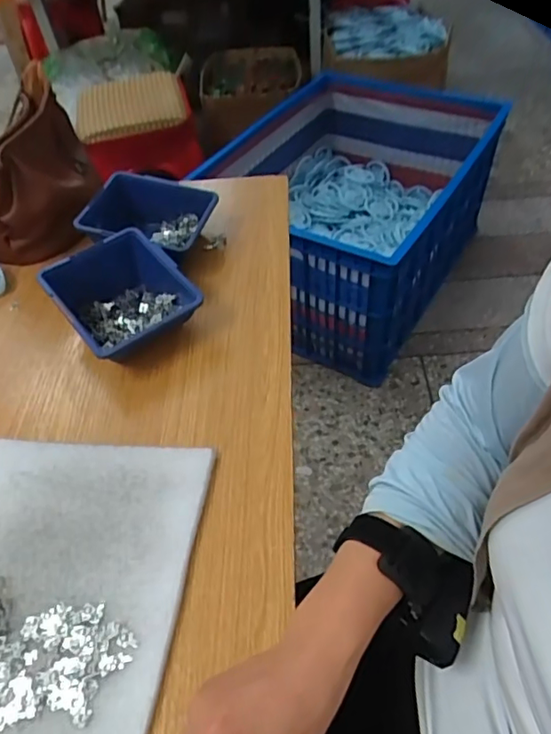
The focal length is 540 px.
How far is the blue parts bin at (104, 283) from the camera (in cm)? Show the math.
Endpoints: (84, 248), (153, 338)
Physical span ~ 12.0 cm
Span in the image = sqrt((153 - 84)**2 + (338 - 248)**2) = 113 px
Distance = focal length * physical span / span in the image = 540 * 12.0 / 113 = 57.3 cm
